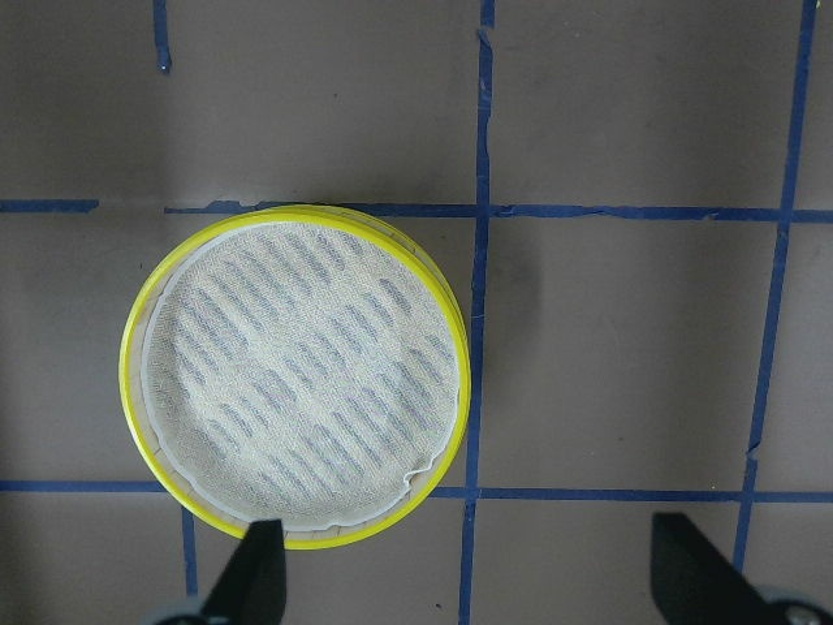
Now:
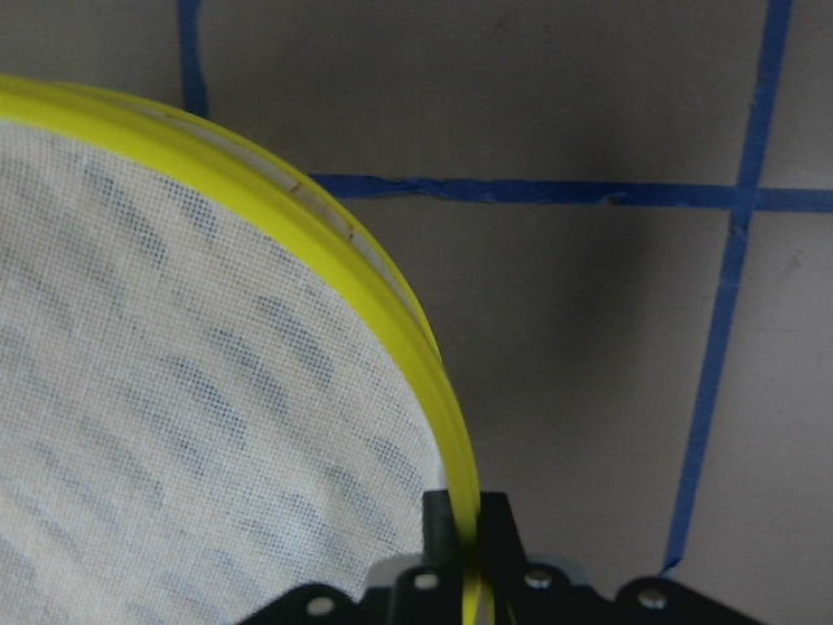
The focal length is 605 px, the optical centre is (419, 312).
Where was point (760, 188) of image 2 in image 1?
[794, 209]
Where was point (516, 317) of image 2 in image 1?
[655, 286]
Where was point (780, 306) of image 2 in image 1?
[810, 278]
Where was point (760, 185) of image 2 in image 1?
[793, 208]
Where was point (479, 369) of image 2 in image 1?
[633, 318]
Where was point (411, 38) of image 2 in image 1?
[601, 132]
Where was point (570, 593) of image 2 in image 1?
on the gripper
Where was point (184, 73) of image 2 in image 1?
[478, 153]
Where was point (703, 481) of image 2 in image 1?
[770, 389]
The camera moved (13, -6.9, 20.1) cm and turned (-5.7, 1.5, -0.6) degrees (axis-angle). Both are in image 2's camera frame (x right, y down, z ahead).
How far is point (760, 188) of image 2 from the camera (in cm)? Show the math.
Same point in image 1: (794, 209)
Lens distortion: small
With the camera's turn undone = (794, 209) rotated by (5.7, -1.5, 0.6) degrees = (782, 152)
Shift in y = 152 - 188 = -36 px
Pixels from centre = 152 - 312 = -160 px
Depth = (focal length × move down - pixels from centre × move ahead) / shift = (605 × (-6.9) - (-160) × 20.1) / (-36) = (-4174.5 - (-3216)) / (-36) = -958.5 / (-36) = 26.6 cm
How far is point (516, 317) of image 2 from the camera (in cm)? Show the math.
Same point in image 1: (655, 286)
Lens distortion: small
With the camera's turn undone = (655, 286) rotated by (5.7, -1.5, 0.6) degrees = (640, 228)
Shift in x = 640 - 516 = 124 px
Pixels from centre = 640 - 419 = 221 px
Depth = (focal length × move right - pixels from centre × move ahead) / shift = (605 × 13 - 221 × 20.1) / 124 = (7865 - 4442.1) / 124 = 3422.9 / 124 = 27.6 cm
